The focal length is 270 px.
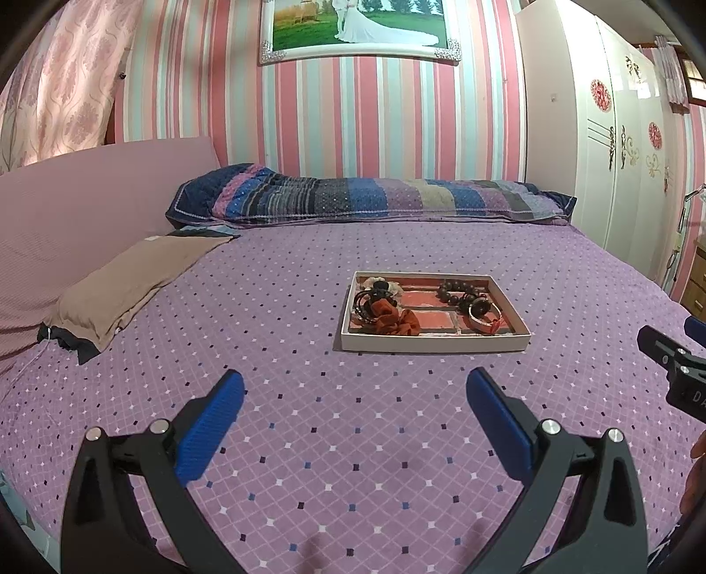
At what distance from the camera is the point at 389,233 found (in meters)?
1.027

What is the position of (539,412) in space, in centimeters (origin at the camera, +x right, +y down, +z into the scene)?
(26.1, 17.2, 28.7)

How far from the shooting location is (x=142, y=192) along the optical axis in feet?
3.086

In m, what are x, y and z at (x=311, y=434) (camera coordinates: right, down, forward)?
(-0.051, 0.176, 0.296)

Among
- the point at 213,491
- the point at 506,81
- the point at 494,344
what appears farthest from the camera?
the point at 506,81

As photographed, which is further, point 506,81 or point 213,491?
point 506,81

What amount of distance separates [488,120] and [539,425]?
209.1cm

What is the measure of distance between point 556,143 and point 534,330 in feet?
5.045

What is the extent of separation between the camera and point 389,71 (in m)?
1.367

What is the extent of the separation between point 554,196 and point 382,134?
119.5cm

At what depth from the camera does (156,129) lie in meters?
1.054

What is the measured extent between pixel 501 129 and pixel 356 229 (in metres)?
1.463

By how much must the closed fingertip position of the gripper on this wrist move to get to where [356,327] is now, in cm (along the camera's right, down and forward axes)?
(0.6, 3.5, 37.2)

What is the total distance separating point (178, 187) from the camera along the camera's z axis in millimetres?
1203

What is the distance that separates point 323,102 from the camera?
149.1 cm

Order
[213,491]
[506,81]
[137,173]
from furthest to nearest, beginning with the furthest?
1. [506,81]
2. [137,173]
3. [213,491]

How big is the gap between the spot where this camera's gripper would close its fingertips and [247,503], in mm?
233

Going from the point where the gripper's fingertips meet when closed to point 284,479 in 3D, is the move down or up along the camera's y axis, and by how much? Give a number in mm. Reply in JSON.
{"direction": "down", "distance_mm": 172}

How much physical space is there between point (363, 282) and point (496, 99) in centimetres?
184.2

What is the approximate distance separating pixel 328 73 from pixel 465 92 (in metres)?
0.941

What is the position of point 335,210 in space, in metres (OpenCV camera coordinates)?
(-0.081, -0.353, 1.183)

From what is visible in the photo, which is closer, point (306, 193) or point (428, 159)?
point (306, 193)

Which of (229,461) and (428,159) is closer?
(229,461)

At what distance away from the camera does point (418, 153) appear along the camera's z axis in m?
1.644

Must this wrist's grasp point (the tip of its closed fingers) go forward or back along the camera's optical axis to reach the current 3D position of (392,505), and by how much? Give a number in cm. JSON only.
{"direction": "forward", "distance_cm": 8.0}

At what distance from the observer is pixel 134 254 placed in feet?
2.509

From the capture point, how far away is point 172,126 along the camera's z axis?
1.191 meters
